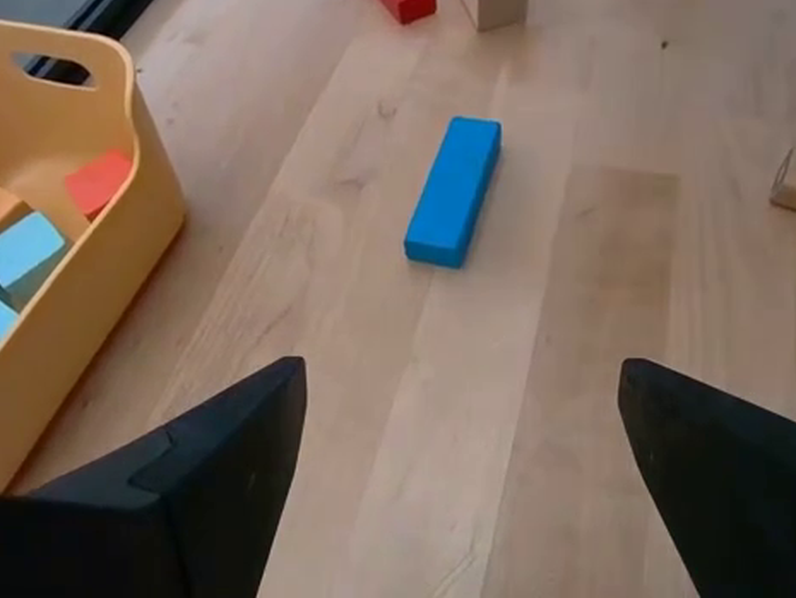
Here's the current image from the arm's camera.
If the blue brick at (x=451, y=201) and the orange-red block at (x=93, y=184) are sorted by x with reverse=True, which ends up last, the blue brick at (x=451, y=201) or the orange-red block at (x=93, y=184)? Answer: The orange-red block.
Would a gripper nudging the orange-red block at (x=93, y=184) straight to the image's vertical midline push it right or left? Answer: Right.
